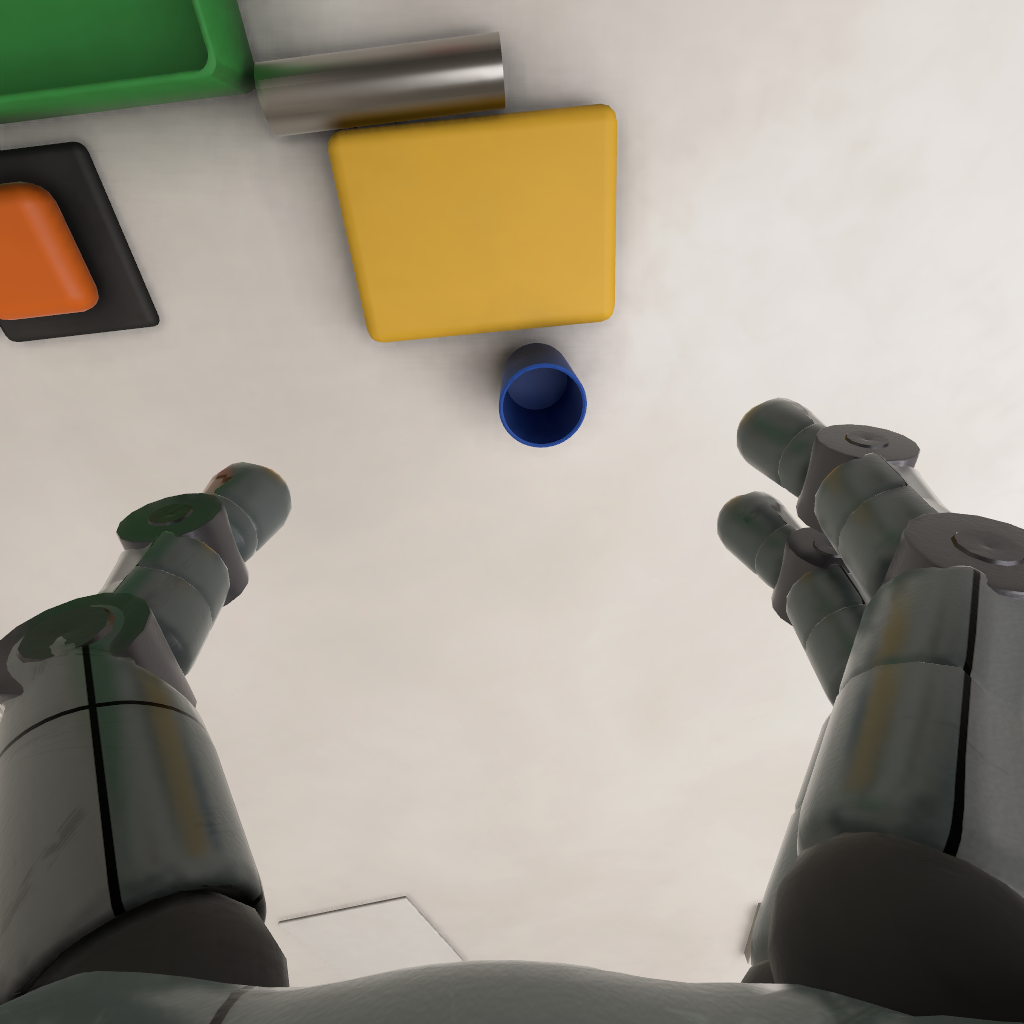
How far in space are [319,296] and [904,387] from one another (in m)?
0.372

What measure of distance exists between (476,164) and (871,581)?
0.264 meters

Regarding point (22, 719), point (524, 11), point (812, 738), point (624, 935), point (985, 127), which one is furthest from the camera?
point (624, 935)

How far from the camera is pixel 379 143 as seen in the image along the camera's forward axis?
25.6cm

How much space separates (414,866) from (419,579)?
0.435 m

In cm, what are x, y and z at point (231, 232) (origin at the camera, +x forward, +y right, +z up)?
(29.6, -15.2, 15.2)

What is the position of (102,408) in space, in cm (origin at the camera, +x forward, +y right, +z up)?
(34.4, -25.9, 6.5)

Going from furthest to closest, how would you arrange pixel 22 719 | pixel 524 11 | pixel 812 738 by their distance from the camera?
pixel 812 738 > pixel 524 11 > pixel 22 719

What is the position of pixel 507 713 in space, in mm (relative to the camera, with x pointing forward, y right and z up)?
(511, -4, -189)

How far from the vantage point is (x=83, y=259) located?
0.285 meters

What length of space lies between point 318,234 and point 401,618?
0.281m

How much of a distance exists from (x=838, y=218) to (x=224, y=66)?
31.2cm

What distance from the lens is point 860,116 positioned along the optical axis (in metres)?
0.278

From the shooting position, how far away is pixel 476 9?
252mm

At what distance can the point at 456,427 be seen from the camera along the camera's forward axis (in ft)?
1.178

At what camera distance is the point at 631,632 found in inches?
18.18

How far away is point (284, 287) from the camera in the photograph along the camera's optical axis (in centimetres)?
31.1

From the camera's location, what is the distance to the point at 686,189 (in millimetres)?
293

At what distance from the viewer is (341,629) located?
448 mm

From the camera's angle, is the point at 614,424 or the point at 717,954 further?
the point at 717,954

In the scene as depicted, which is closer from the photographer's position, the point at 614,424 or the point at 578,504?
the point at 614,424

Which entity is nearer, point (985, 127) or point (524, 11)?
point (524, 11)

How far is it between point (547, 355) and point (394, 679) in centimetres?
32.1
